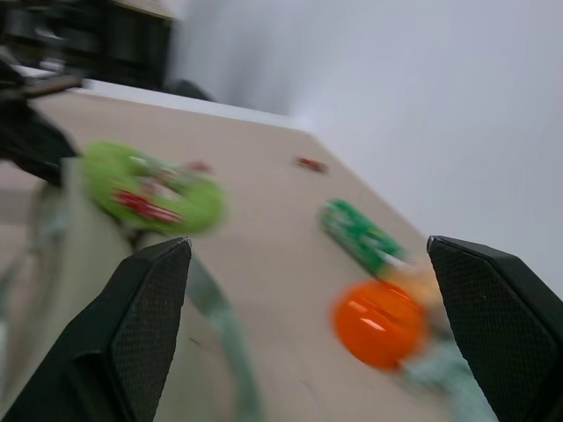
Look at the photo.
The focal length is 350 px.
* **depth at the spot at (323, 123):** 33.8 inches.
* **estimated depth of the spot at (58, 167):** 9.3 inches.
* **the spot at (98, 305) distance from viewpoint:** 2.6 inches.
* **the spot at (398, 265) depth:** 17.2 inches.
